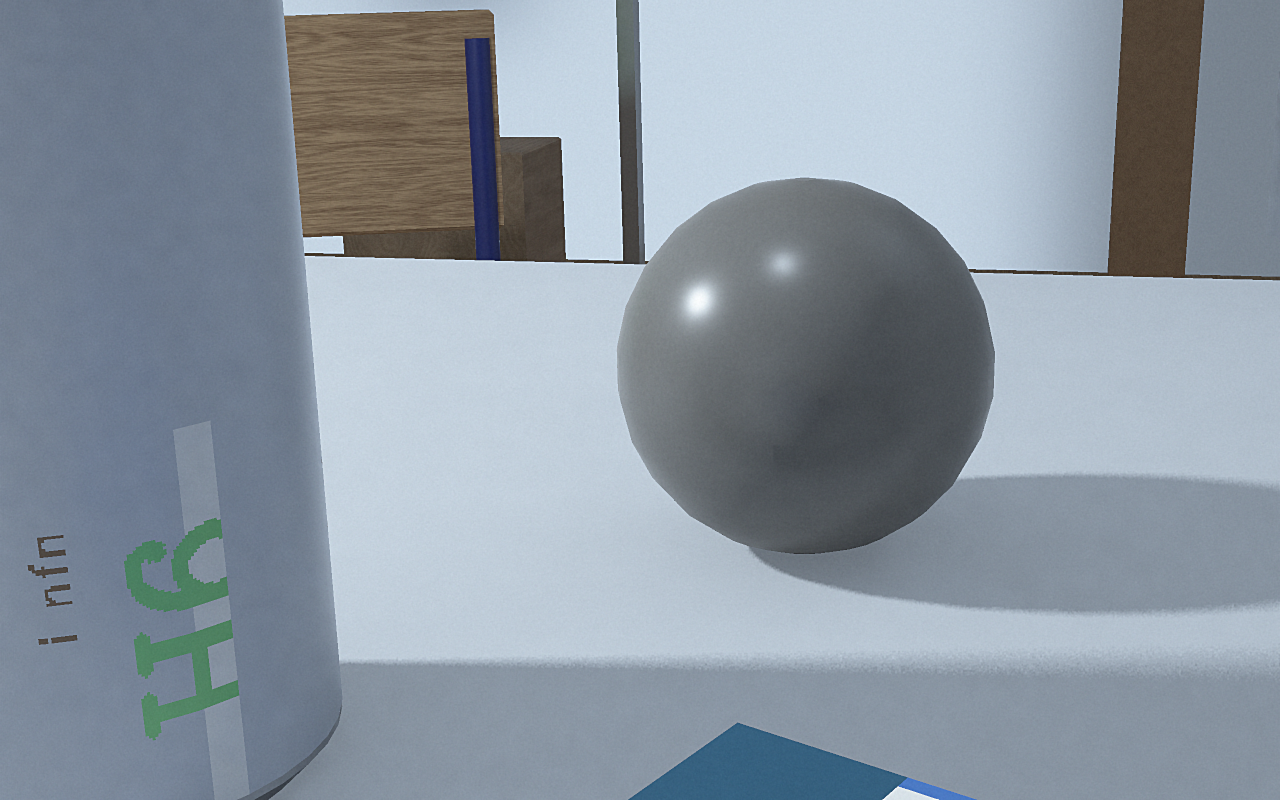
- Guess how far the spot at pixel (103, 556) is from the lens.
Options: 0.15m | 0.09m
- 0.15m
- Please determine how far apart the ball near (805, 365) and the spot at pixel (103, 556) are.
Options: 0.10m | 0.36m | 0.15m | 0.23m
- 0.10m
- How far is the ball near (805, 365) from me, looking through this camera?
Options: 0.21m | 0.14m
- 0.21m
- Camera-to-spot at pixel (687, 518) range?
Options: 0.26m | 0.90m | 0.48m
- 0.26m
